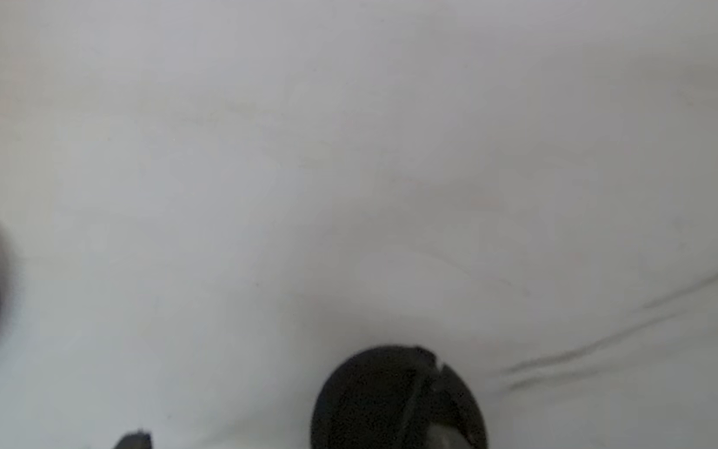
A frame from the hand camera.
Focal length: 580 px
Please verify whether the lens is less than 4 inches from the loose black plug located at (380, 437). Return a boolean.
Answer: false
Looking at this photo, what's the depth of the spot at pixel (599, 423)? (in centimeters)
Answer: about 13.4 centimeters
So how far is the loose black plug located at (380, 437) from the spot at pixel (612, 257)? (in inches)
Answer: about 2.4 inches
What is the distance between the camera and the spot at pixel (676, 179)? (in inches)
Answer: about 5.3 inches
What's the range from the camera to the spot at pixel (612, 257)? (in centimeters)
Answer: about 13.5 centimeters
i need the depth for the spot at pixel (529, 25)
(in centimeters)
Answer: about 13.5 centimeters
